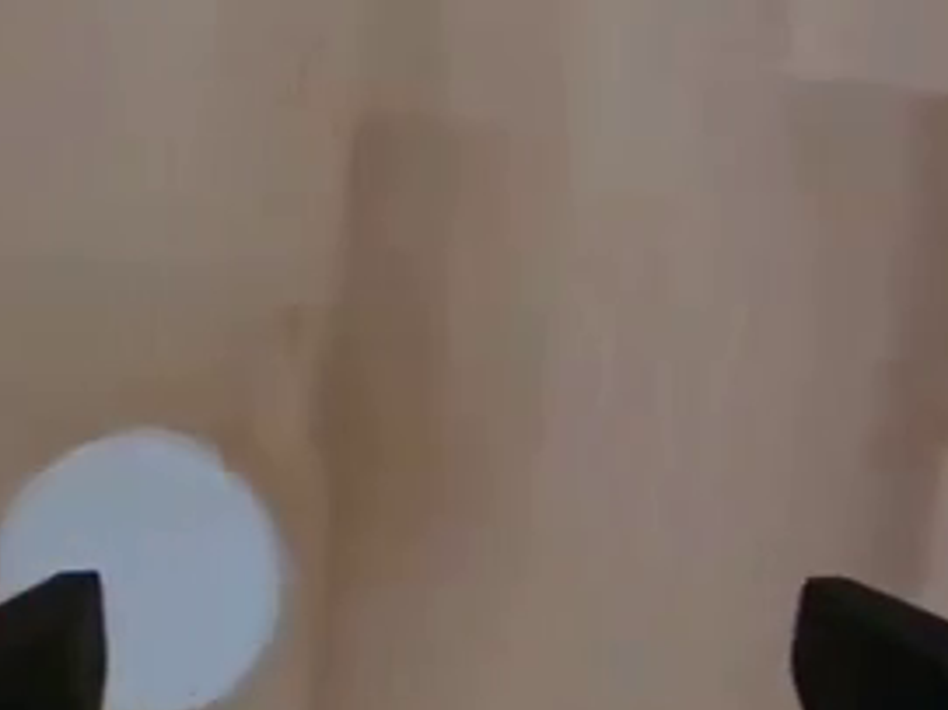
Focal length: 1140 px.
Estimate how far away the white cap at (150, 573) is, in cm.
17.5
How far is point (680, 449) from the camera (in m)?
0.25
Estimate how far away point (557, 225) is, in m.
0.25
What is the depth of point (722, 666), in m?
0.26
